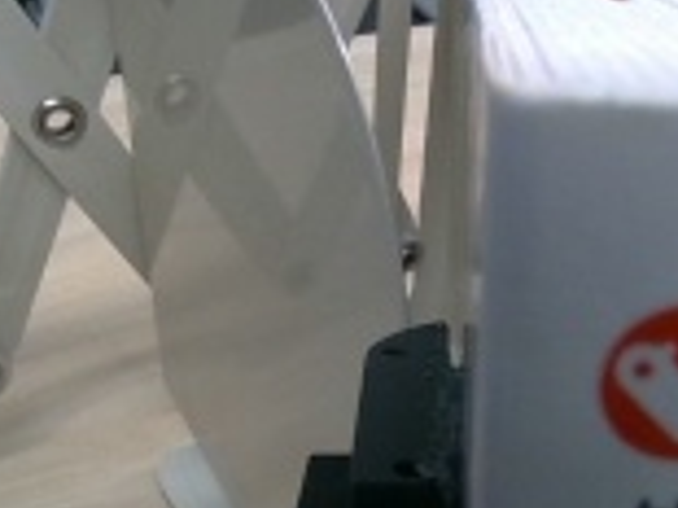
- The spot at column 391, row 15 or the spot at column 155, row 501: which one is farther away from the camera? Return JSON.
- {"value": "spot at column 155, row 501"}
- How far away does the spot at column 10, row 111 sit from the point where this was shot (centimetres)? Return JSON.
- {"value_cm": 17.3}
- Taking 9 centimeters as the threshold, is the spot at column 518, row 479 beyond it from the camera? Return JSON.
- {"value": false}
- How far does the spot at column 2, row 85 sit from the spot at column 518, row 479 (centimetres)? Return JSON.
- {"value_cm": 14.6}
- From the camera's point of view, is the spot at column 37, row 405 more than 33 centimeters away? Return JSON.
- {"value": false}
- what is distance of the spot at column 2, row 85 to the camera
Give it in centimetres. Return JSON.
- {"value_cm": 17.0}
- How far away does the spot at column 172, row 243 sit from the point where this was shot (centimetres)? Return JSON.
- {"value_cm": 18.8}
